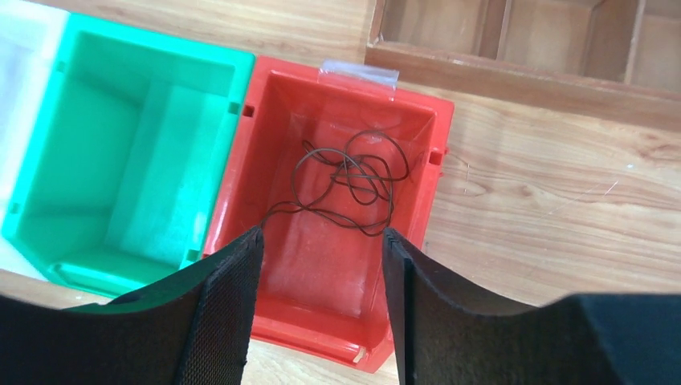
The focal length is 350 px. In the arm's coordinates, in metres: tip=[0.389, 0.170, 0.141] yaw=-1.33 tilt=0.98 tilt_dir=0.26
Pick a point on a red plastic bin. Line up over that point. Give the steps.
Red plastic bin: at (320, 306)
Spot straight below the gripper: (336, 232)
Offset right in the image ≈ -0.013 m
Offset up in the image ≈ -0.057 m
Image right, in the arm's axes = (cos(yaw), sin(yaw)) = (cos(-1.33), sin(-1.33)) = (0.238, -0.971)
Image up, in the arm's axes = (-sin(yaw), cos(yaw)) = (0.971, 0.238)
Move = offset right · image right + offset up · image up = -0.013 · (0.238, -0.971) + (-0.057) · (0.971, 0.238) = (-0.058, -0.001) m
Target = tip + move = (0.389, 0.170) + (-0.058, -0.001) = (0.331, 0.169) m
Distance to move = √((-0.058)² + (-0.001)²) = 0.058 m
Lined up before moving (within 0.02 m)? 0.058 ≥ 0.02, so no
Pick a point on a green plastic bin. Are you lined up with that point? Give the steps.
Green plastic bin: at (112, 204)
Spot straight below the gripper: (336, 232)
Offset right in the image ≈ -0.180 m
Offset up in the image ≈ 0.024 m
Image right, in the arm's axes = (cos(yaw), sin(yaw)) = (cos(-1.33), sin(-1.33)) = (0.238, -0.971)
Image up, in the arm's axes = (-sin(yaw), cos(yaw)) = (0.971, 0.238)
Move = offset right · image right + offset up · image up = -0.180 · (0.238, -0.971) + 0.024 · (0.971, 0.238) = (-0.020, 0.180) m
Target = tip + move = (0.389, 0.170) + (-0.020, 0.180) = (0.369, 0.350) m
Distance to move = √((-0.020)² + 0.180²) = 0.181 m
Lined up (within 0.02 m)? 0.181 ≥ 0.02, so no
